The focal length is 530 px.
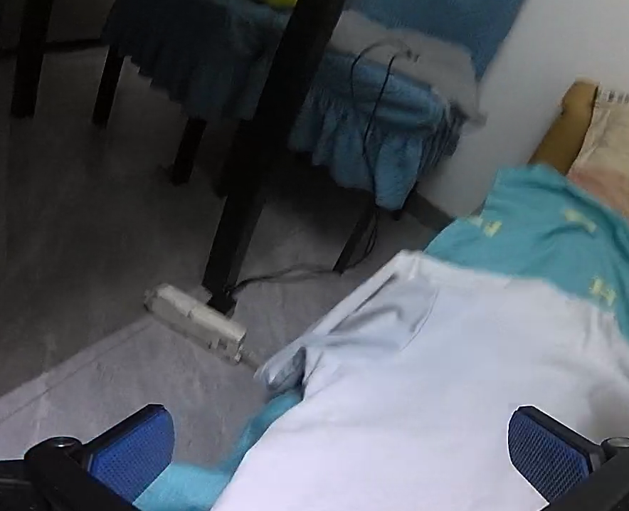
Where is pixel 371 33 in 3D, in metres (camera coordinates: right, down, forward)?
(0.112, -0.454, 1.014)

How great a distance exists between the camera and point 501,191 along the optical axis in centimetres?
73.8

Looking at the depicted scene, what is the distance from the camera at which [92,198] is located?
1.05m

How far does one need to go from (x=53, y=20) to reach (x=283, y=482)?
159.3 cm

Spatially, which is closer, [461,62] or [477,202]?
[461,62]

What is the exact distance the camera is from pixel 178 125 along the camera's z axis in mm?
1383

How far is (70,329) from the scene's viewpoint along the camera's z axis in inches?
31.00

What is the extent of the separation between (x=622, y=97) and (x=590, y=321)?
68.3cm

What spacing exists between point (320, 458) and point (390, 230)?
108.0 cm

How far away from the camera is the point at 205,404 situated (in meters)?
0.78

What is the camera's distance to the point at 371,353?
39.4 centimetres

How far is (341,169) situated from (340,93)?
15.2 cm

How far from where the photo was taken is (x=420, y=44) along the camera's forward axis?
113.3cm

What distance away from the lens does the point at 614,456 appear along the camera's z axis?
8.3cm

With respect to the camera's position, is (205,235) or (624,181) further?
(205,235)

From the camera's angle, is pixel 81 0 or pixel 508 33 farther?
pixel 81 0

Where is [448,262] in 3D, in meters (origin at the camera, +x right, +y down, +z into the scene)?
(0.148, 0.007, 0.573)

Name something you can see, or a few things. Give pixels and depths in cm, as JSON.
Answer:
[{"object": "teal-sheeted bed", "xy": [558, 223], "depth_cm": 70.5}, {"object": "pale shirt", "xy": [452, 401], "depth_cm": 36.3}]
